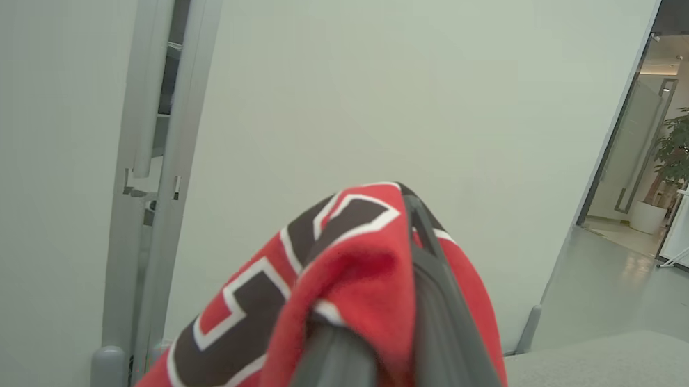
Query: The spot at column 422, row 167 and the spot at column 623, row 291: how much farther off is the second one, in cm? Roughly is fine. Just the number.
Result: 143
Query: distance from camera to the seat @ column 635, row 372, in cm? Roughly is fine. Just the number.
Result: 49
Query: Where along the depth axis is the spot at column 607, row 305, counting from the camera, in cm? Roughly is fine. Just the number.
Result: 182
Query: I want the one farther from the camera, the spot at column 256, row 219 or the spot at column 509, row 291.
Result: spot at column 509, row 291
